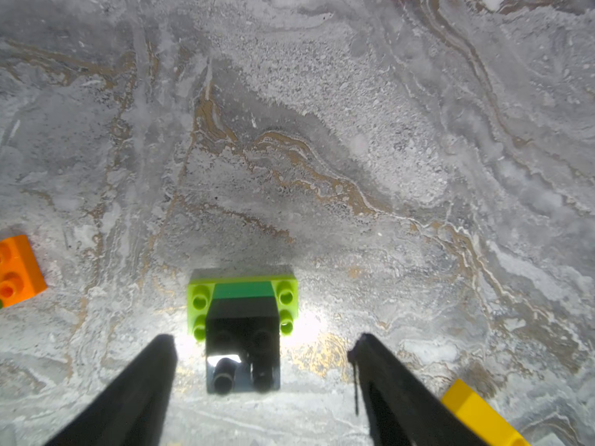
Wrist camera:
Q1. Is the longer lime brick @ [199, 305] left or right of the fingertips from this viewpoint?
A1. left

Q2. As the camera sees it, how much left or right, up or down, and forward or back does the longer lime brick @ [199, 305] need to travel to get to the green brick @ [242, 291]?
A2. right 1 inch; up 0 inches; back 0 inches

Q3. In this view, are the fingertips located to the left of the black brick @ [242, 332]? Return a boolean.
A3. false

